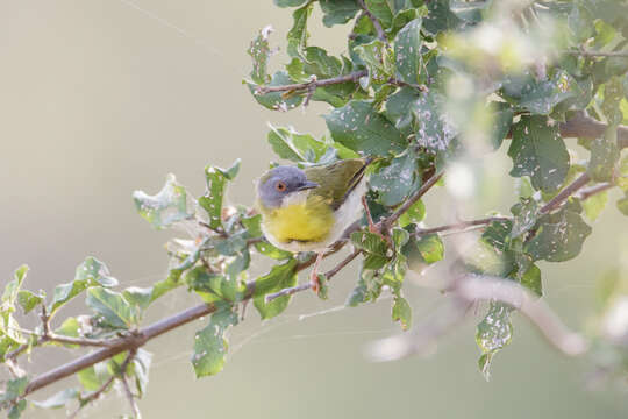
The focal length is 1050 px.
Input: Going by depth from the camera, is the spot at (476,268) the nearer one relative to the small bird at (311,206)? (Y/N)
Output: Y
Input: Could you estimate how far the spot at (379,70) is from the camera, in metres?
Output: 0.491 m
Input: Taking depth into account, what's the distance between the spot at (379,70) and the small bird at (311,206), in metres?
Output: 0.205 m
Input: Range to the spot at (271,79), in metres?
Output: 0.559 m
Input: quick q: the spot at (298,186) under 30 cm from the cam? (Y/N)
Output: N
